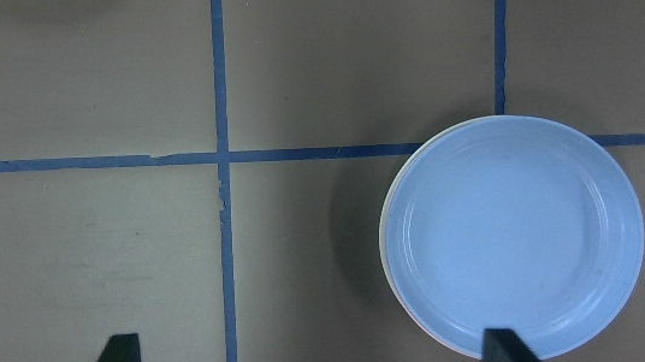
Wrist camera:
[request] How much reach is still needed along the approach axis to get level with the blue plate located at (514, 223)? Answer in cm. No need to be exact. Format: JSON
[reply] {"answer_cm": 32}
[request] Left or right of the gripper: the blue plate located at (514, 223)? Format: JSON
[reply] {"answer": "right"}
